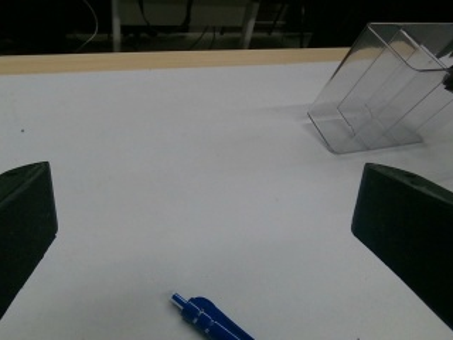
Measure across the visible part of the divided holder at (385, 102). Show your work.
True size: about 12.2 cm
Opposite edges: (392, 23), (398, 145)
Size in the image = sqrt((398 - 392)^2 + (145 - 23)^2) = 122 px
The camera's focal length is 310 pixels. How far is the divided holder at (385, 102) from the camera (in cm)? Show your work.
Distance from the camera = focal length * true size / size in the image = 310 * 12.2 / 122 = 31.0 cm
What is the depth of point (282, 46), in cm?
212.0
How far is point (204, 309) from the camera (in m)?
0.173
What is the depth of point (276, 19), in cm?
227.3
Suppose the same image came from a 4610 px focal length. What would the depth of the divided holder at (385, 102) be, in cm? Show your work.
Distance from the camera = focal length * true size / size in the image = 4610 * 12.2 / 122 = 461.0 cm
